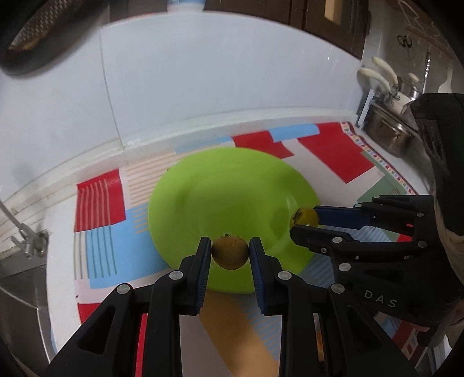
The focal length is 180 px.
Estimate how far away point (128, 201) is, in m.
0.226
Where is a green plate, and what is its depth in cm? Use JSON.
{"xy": [244, 192], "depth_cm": 24.2}
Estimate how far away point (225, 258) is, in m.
0.112
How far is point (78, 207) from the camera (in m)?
0.195
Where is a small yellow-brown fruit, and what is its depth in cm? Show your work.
Pixel: (229, 250)
Edges: (225, 269), (234, 235)
Size in the image = √((234 − 225)² + (269 − 235)²) = 35 px
True size ≈ 2.4 cm
Depth = focal length × true size ÷ size in the image = 180 × 2.4 ÷ 35 = 12.3 cm
